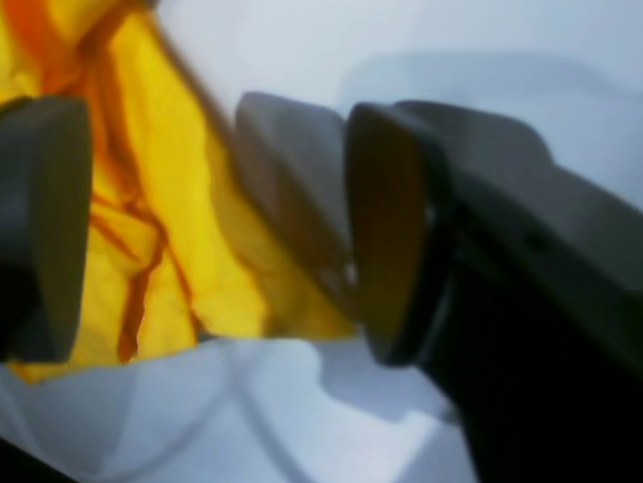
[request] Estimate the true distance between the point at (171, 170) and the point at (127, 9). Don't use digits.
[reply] forty-five millimetres
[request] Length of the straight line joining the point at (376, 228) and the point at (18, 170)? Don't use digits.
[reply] fifty-six millimetres
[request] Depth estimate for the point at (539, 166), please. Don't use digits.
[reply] one hundred twenty-three millimetres
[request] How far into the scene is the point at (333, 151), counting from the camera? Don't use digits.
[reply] one hundred forty-six millimetres
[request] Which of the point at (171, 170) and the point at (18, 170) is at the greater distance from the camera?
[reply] the point at (171, 170)
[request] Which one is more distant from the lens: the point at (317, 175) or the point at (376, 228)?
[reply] the point at (317, 175)
